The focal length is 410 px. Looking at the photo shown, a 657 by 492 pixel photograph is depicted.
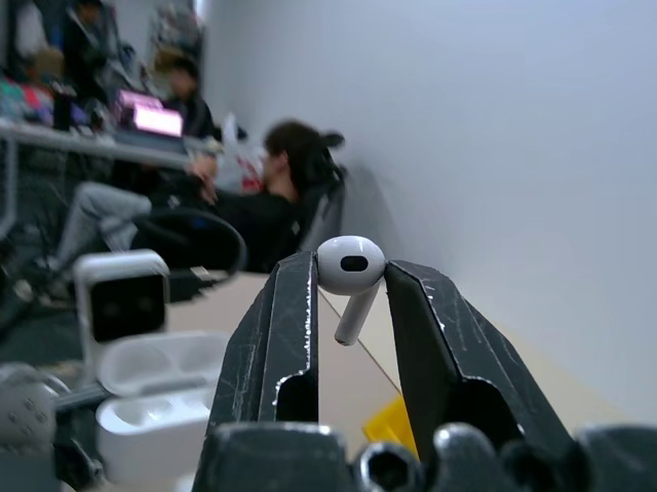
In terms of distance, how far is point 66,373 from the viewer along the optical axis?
10.51 inches

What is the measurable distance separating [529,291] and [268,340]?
0.845 meters

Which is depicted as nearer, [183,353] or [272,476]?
[272,476]

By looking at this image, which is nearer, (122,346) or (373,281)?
(373,281)

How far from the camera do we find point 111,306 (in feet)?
0.725

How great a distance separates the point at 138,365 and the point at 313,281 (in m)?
0.142

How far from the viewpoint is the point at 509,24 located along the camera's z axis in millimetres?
900

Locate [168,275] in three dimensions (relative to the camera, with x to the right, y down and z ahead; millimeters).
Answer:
(-90, 19, 239)

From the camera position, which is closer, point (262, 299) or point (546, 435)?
point (546, 435)

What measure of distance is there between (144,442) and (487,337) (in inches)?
5.10

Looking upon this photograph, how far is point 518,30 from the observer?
87.7 cm

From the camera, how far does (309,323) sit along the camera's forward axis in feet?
0.217

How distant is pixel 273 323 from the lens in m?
0.067

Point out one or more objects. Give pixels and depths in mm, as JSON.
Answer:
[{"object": "open case", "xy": [155, 395], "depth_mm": 158}]

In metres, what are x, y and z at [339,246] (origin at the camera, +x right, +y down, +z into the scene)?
(0.004, 0.001, 0.103)

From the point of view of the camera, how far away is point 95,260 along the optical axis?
222mm

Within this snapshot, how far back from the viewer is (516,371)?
62 mm

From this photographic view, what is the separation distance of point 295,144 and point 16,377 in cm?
113.0
